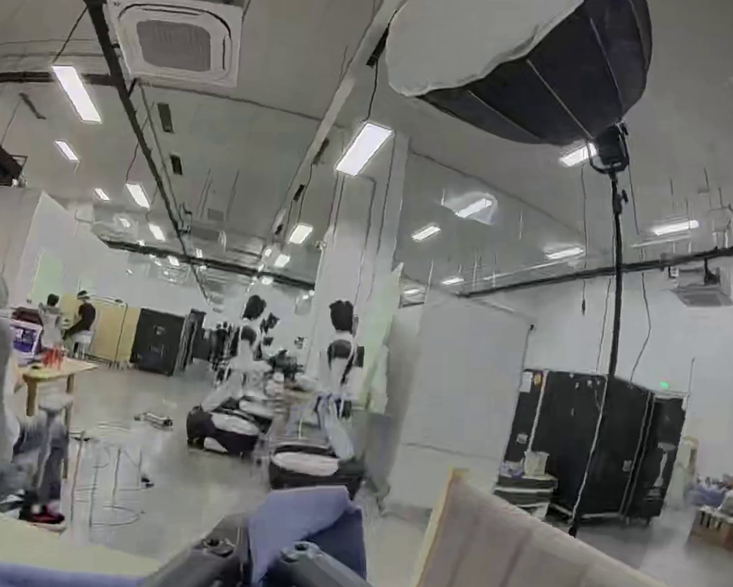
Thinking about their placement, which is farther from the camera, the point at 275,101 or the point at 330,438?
the point at 275,101

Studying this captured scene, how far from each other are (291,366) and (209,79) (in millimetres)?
2525

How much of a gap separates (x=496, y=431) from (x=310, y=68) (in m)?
4.711

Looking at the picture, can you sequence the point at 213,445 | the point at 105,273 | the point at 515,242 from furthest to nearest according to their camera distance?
the point at 515,242, the point at 105,273, the point at 213,445

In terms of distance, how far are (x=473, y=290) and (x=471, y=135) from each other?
336.5cm

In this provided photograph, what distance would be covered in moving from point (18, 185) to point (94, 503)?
21.377 feet

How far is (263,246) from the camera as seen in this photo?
25.526 ft

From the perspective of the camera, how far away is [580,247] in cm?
750.8

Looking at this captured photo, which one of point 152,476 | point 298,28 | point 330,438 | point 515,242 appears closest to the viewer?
point 152,476

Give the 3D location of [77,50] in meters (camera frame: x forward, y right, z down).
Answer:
(3.262, -3.168, -3.174)

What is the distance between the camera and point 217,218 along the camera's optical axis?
829.1 centimetres

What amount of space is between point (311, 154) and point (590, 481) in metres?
5.556

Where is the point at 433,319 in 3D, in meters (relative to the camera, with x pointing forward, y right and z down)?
(3.041, 0.526, 0.192)

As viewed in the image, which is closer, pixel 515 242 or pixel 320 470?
pixel 320 470

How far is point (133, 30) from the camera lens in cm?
221.0

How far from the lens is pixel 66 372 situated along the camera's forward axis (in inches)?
54.68

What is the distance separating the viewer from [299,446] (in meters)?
2.830

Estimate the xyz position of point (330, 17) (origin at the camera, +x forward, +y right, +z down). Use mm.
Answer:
(3694, -198, -3066)

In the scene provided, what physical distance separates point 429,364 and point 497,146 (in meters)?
4.396

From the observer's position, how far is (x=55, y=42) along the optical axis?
3187 millimetres

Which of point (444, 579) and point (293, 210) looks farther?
point (293, 210)

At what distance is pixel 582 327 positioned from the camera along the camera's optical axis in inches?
246.86

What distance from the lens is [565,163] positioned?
571.7 cm
